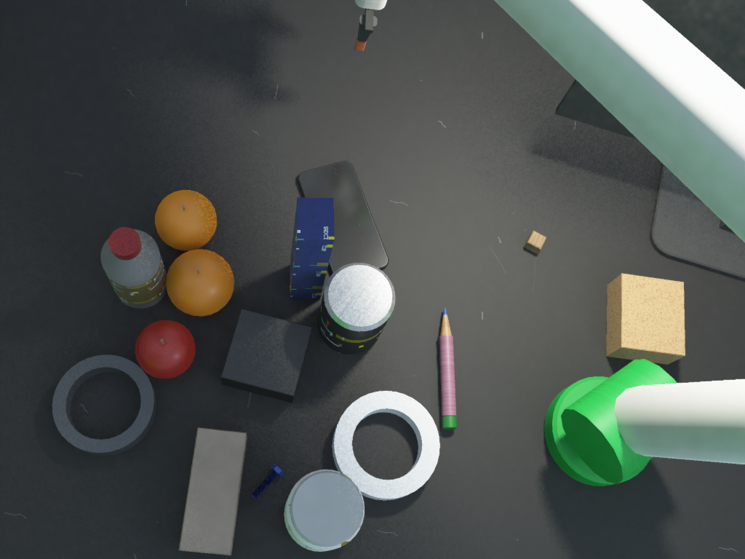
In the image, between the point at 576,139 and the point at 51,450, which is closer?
the point at 51,450

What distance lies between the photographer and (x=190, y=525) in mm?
850

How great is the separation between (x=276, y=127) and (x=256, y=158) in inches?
1.89

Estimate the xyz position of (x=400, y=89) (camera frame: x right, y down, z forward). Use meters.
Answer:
(0.035, -0.241, 1.092)

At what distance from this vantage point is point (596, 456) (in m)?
0.884

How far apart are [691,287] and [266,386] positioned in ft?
1.748

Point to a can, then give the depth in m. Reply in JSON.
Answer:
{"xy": [355, 308], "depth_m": 0.878}

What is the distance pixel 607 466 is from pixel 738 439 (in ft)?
0.715

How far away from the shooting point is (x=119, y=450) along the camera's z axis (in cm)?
89.6

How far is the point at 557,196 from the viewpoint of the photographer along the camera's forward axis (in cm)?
107.2

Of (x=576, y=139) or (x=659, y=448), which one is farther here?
(x=576, y=139)

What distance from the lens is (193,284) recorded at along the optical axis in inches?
35.83

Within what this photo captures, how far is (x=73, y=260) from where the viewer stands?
96.9 centimetres

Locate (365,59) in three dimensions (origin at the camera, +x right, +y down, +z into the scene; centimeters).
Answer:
(-0.9, -28.0, 109.9)

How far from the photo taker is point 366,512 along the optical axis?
36.36 inches

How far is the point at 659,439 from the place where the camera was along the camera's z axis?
2.565ft

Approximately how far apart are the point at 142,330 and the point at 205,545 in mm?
249

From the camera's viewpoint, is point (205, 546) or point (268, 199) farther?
point (268, 199)
